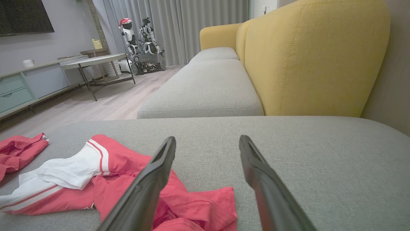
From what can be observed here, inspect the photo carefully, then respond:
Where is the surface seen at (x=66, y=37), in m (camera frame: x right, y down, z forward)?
(-2.259, -1.483, 2.469)

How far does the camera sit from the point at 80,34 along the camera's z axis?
8.969ft

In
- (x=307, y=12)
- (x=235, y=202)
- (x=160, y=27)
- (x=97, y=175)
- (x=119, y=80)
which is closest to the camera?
(x=235, y=202)

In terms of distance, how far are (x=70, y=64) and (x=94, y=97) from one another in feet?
1.393

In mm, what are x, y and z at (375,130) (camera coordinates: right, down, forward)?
(411, 5, 361)

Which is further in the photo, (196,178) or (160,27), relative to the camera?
(160,27)

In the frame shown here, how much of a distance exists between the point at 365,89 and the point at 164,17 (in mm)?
3836

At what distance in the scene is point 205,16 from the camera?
3.203 m

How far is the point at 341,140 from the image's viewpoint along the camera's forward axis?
0.329m

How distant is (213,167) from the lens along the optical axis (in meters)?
0.289

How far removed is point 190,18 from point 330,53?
3558 millimetres

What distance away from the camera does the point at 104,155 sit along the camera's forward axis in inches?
12.55

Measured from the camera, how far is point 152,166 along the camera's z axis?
83 millimetres

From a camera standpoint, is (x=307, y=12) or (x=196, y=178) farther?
(x=307, y=12)

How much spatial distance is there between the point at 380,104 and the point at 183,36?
12.101 feet

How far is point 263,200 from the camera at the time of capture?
0.229 ft

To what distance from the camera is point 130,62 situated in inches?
127.70
